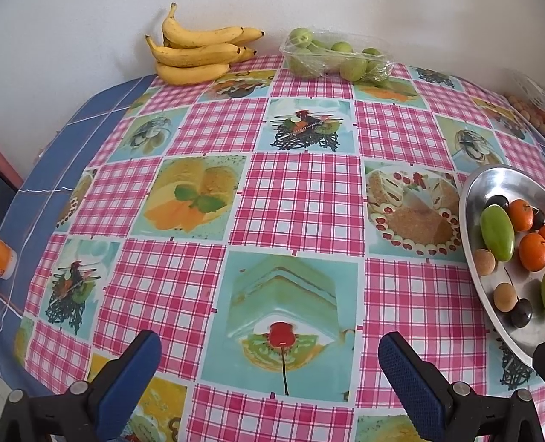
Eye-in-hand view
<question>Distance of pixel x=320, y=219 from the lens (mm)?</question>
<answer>Approx. 237mm</answer>
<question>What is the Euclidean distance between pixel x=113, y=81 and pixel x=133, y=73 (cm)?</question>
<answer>Approx. 7.5cm</answer>
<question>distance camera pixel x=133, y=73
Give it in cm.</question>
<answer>Approx. 52.9cm</answer>
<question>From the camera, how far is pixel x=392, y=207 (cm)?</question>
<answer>Approx. 23.6cm</answer>
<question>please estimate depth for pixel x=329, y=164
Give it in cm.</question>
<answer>Approx. 27.2cm</answer>
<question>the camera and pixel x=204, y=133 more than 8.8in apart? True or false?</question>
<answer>True</answer>
